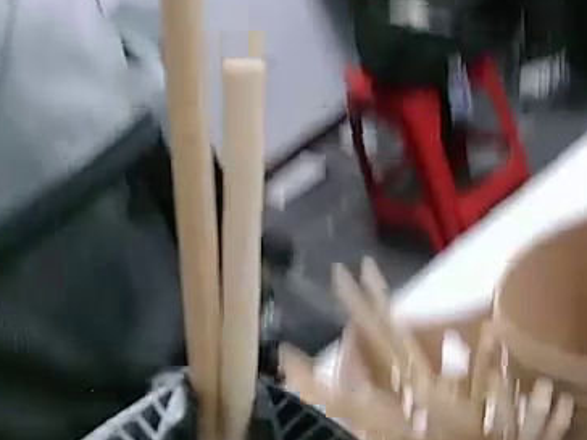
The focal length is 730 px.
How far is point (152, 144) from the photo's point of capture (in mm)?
573

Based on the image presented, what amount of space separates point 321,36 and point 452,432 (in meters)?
1.888

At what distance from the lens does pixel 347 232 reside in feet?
5.774

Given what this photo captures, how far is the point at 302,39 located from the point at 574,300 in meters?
1.850

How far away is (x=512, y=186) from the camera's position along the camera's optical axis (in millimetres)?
1601

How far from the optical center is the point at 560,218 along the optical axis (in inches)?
19.14

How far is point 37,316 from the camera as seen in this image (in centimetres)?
63.2

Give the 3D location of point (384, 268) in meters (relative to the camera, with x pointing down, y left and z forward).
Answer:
(0.106, -0.199, 1.621)

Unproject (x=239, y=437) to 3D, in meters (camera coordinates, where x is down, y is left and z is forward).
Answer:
(0.037, 0.009, 0.122)

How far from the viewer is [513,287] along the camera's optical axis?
0.226 m

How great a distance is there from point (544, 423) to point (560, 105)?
1.721 metres

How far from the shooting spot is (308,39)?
202.3 cm

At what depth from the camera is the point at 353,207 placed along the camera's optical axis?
1.824m

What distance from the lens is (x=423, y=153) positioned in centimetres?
144.4

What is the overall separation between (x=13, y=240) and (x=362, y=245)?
1194 mm

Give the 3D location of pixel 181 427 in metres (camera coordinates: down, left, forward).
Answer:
(0.032, 0.017, 0.111)
